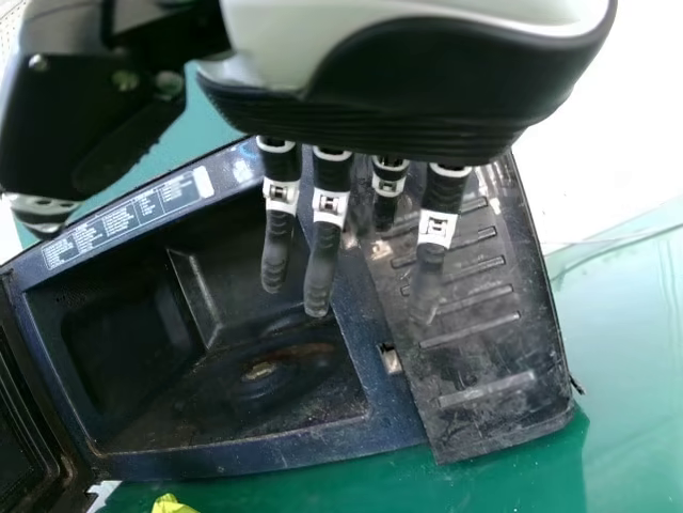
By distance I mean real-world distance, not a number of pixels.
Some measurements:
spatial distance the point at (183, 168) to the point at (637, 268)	470 mm
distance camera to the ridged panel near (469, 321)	217 mm
